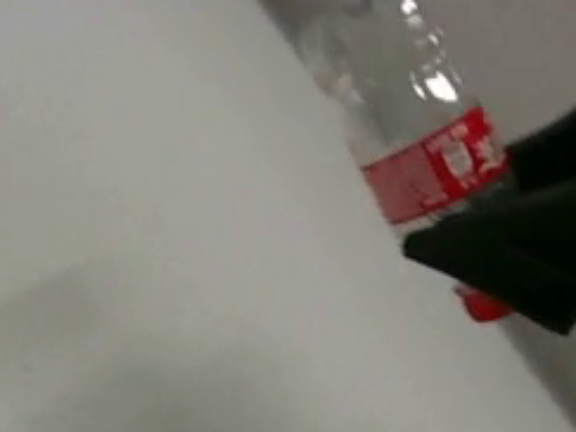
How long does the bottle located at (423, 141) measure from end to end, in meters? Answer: 0.096 meters.
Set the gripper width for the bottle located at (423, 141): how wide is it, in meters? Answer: 0.053 meters.
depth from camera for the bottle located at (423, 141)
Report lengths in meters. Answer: 0.393 meters.
